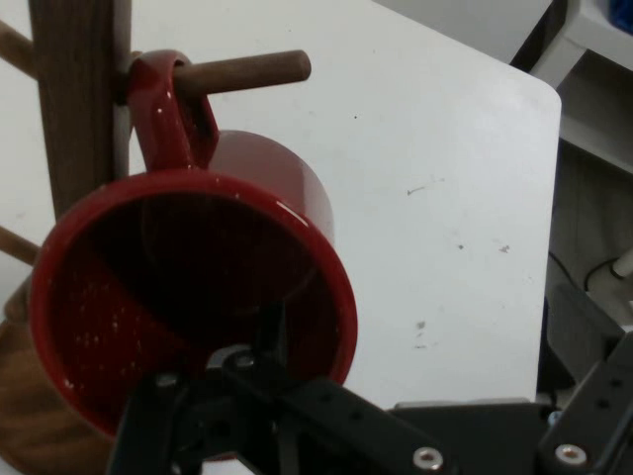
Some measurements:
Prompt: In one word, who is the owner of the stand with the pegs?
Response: Unknown

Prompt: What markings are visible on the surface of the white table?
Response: Small dark marks and scuffs

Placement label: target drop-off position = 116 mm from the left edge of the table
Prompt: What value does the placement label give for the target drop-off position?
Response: The placement label gives a value of 116 mm.

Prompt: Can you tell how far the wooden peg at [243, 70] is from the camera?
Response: 17.7 cm.

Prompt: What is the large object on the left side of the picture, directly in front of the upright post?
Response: A red mug

